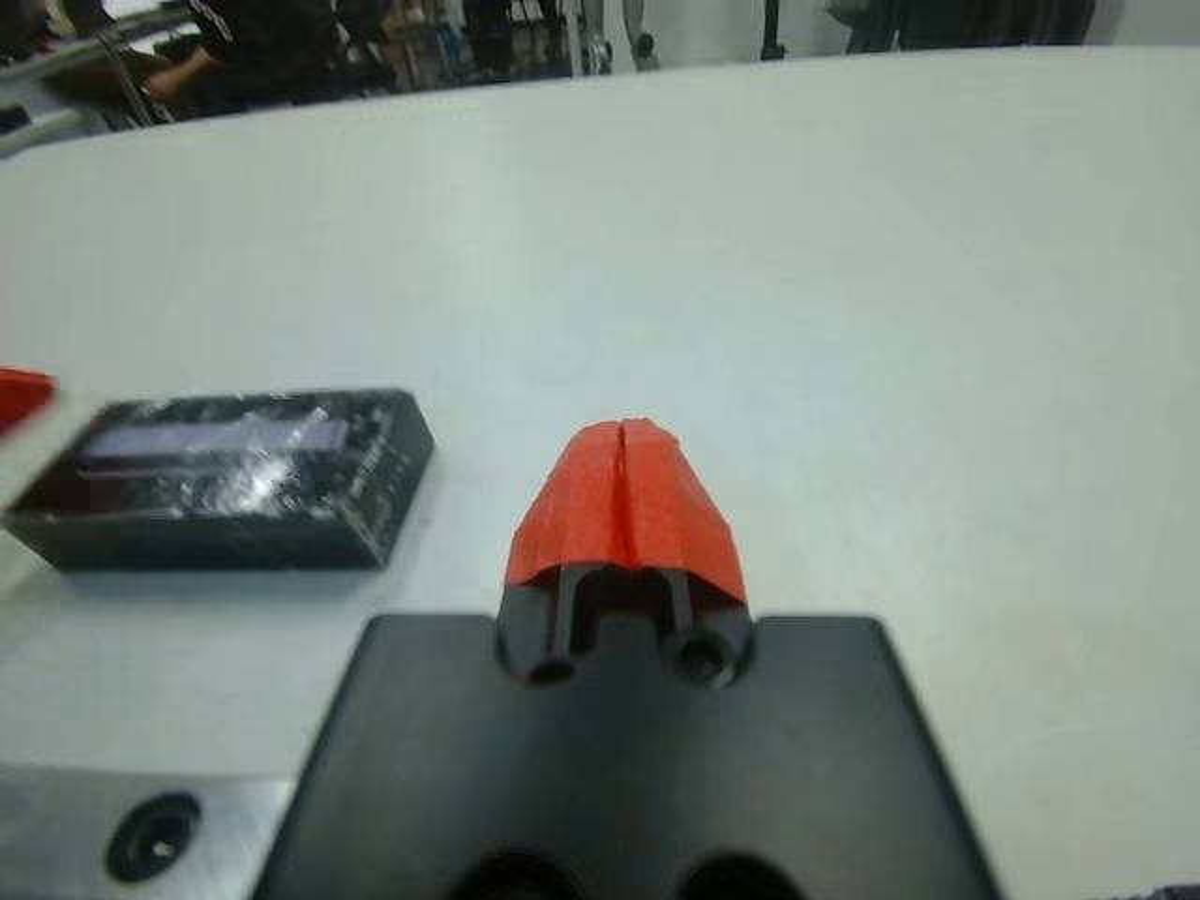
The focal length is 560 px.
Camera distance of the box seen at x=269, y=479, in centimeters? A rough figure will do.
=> Approximately 16 cm
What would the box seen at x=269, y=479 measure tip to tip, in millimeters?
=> Approximately 112 mm
